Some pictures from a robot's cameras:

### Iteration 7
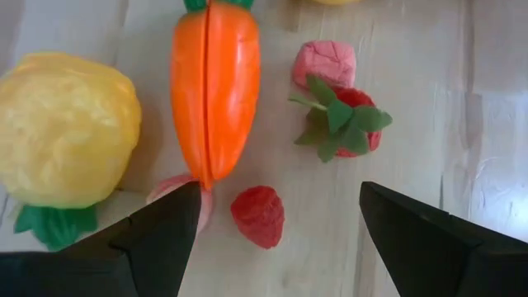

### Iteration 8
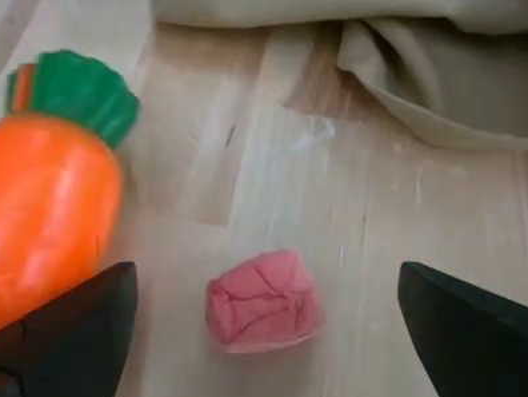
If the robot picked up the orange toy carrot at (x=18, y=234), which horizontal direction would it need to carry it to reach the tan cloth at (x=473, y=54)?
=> right
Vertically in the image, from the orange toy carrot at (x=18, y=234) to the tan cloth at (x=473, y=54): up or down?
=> up
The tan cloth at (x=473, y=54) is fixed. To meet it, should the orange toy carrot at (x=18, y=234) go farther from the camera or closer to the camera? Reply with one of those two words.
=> farther
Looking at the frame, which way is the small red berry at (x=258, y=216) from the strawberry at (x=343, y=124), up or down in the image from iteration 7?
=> down
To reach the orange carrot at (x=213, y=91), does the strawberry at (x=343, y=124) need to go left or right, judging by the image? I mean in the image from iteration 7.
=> left
